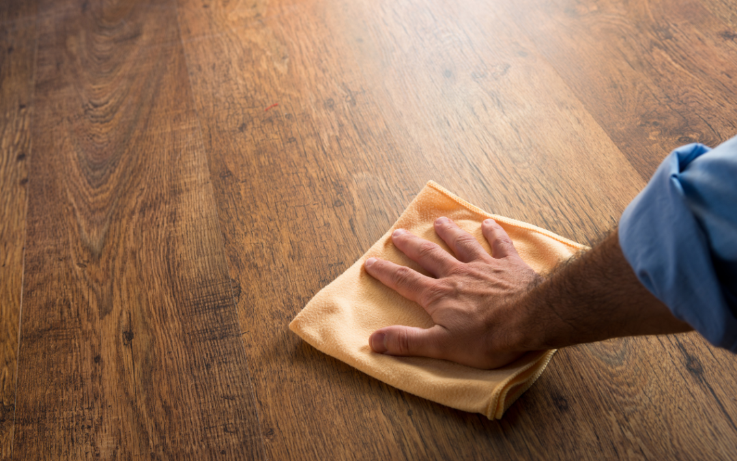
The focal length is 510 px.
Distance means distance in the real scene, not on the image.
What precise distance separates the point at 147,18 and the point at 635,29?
3.99 ft

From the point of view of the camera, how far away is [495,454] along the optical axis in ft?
2.07

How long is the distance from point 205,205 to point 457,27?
2.37 ft

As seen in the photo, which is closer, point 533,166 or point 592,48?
point 533,166

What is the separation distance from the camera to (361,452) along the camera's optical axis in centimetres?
65

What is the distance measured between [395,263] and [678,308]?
1.39 feet

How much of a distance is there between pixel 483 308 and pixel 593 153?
17.5 inches

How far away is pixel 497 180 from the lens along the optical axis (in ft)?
3.02

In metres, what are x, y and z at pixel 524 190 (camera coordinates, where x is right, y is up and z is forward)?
(0.28, 0.07, 0.90)

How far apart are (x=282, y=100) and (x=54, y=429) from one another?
0.73 m

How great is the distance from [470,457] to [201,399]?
375 millimetres

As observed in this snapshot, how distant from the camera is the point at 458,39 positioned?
1180mm

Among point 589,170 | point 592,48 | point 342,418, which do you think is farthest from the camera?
point 592,48

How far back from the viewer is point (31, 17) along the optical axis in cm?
143

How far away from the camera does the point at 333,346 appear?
72 cm

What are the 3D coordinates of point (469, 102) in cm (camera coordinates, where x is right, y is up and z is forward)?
(21, 26, 105)

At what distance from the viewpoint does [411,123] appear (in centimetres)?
103

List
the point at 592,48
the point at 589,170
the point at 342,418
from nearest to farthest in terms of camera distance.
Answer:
the point at 342,418, the point at 589,170, the point at 592,48

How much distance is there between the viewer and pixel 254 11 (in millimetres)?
1325

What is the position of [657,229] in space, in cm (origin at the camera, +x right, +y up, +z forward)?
(25, 0, 44)

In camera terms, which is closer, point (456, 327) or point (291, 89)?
point (456, 327)

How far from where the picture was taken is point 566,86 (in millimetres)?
1048
